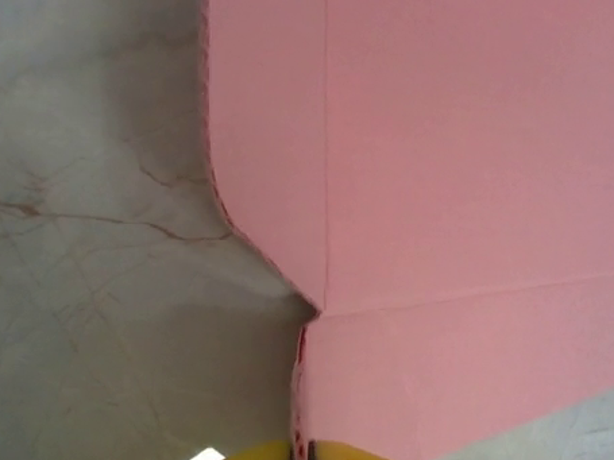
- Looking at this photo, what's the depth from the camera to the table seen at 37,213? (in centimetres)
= 8.1
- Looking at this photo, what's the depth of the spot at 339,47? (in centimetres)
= 11.2
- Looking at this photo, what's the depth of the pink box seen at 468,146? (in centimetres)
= 13.6
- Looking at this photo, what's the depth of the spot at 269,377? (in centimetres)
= 10.6
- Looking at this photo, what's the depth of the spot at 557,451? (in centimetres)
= 16.7
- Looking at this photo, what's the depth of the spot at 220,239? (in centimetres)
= 9.9
